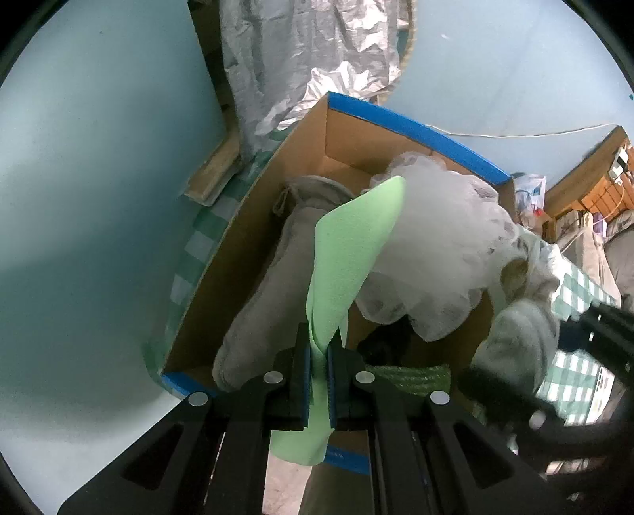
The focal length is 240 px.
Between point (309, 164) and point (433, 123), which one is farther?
point (433, 123)

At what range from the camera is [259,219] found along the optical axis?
0.204 m

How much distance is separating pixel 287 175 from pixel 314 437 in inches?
8.44

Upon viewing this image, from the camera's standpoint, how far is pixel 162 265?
0.844 feet

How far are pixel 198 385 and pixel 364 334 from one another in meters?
0.169

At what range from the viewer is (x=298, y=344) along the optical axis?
3.89 inches

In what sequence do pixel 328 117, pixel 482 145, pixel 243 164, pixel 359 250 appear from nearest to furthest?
pixel 359 250 → pixel 328 117 → pixel 243 164 → pixel 482 145

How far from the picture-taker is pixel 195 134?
225 mm

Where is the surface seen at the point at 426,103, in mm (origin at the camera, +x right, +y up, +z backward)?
(566, 824, -937)

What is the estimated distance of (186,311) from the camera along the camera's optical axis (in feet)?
0.485

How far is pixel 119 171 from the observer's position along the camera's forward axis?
153mm

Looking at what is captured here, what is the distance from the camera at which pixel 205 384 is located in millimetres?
156

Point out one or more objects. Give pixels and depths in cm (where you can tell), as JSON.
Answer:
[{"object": "open cardboard box", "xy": [357, 131], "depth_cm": 24.3}, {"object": "grey sock-like roll", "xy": [274, 293], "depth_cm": 17.1}, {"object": "thin green foam sheet", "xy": [353, 254], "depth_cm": 10.0}, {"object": "white mesh puff", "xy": [444, 254]}]

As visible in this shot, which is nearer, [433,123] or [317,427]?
[317,427]

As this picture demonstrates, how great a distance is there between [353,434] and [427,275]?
0.154m

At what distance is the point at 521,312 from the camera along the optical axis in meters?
0.075

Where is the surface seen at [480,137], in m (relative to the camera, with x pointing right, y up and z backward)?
(0.877, 0.683, -0.930)

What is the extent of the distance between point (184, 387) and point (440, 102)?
1.369 m
